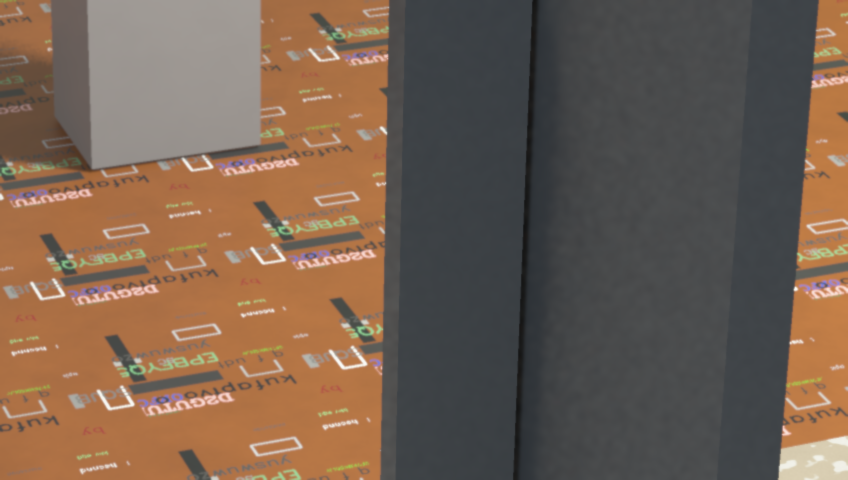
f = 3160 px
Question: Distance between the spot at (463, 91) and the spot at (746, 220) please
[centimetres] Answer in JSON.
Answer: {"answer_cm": 24}

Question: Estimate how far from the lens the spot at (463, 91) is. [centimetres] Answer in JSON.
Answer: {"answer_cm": 63}

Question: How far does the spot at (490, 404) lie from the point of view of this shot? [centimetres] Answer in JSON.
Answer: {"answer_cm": 66}

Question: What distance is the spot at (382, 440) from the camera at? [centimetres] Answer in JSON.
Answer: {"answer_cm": 72}

